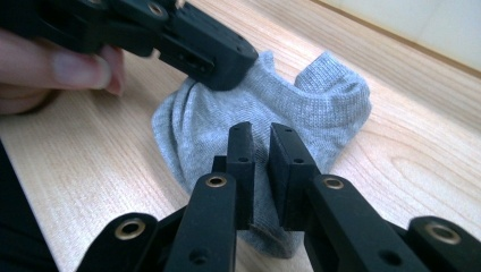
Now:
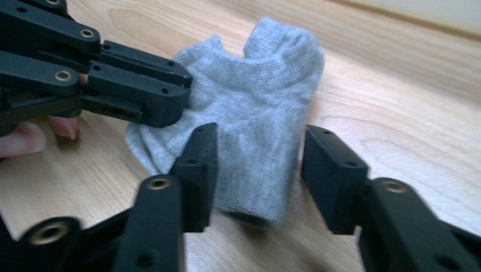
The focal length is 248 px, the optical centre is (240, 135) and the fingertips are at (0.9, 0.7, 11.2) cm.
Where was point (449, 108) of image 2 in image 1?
[472, 141]
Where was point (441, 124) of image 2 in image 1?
[465, 154]
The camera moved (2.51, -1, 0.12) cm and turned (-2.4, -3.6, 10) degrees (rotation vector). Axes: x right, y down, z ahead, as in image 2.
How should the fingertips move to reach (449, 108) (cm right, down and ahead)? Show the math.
Same point in image 1: (472, 141)
Lens distortion: small
Corrected for the turn = (472, 141) rotated by (2.4, 3.6, -10) degrees = (500, 86)
Shift in x = 500 - 449 = 51 px
Pixels from centre = 500 - 240 = 260 px
Depth = (focal length × move right - pixels from centre × move ahead) / shift = (248 × 2.51 - 260 × 0.12) / 51 = (622.48 - 31.2) / 51 = 591.28 / 51 = 11.6 cm
Right of the camera = (x - centre x) × depth / focal length = (449 - 240) × 11.6 / 248 = 9.8 cm
Down from the camera = (y - centre y) × depth / focal length = (108 - 135) × 11.6 / 248 = -1.3 cm
Offset = (right, down, depth) - fingertips = (9.8, -1.3, 11.6) - (0.9, 0.7, 11.2) = (8.9, -2.0, 0.4) cm
Between the fingers? no
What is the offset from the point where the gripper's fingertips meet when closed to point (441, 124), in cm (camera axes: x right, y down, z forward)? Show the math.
Same point in image 1: (465, 154)
Lens distortion: small
Corrected for the turn = (465, 154) rotated by (2.4, 3.6, -10) degrees = (494, 101)
Shift in x = 494 - 441 = 53 px
Pixels from centre = 494 - 240 = 254 px
Depth = (focal length × move right - pixels from centre × move ahead) / shift = (248 × 2.51 - 254 × 0.12) / 53 = (622.48 - 30.48) / 53 = 592 / 53 = 11.2 cm
Right of the camera = (x - centre x) × depth / focal length = (441 - 240) × 11.2 / 248 = 9.1 cm
Down from the camera = (y - centre y) × depth / focal length = (124 - 135) × 11.2 / 248 = -0.5 cm
Offset = (right, down, depth) - fingertips = (9.1, -0.5, 11.2) - (0.9, 0.7, 11.2) = (8.2, -1.2, 0.0) cm
Between the fingers? no
